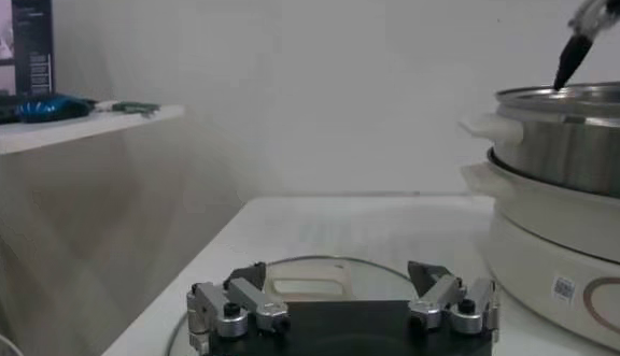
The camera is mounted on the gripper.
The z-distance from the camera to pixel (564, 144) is 28.9 centimeters.
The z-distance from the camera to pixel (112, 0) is 73.4 centimeters.
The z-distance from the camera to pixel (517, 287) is 36.3 centimeters.
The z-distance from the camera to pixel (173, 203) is 83.7 centimeters.
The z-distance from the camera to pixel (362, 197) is 73.5 centimeters.
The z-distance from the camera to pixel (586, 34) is 35.3 centimeters.
